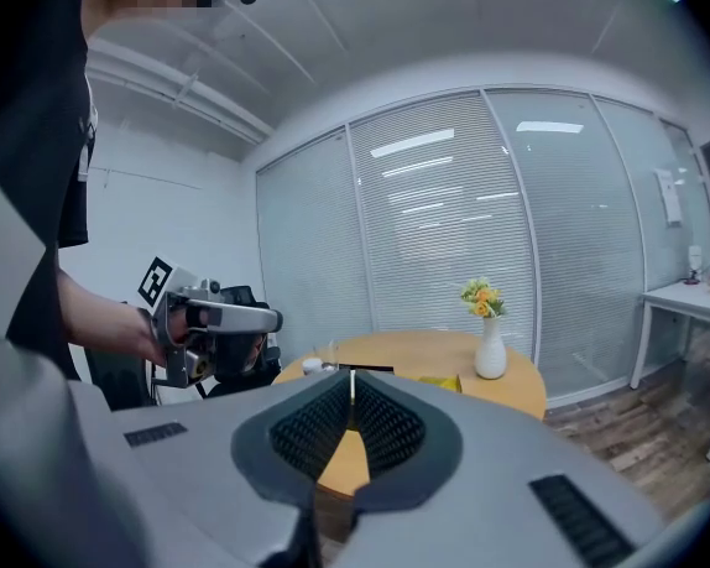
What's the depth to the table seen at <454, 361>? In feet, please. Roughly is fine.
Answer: The picture puts the table seen at <454, 361> at a depth of 2 ft.
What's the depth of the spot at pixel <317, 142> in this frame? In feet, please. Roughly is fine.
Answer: Relative to the camera, the spot at pixel <317, 142> sits at a depth of 5 ft.
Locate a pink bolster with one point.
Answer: I don't see the pink bolster anywhere in the frame.
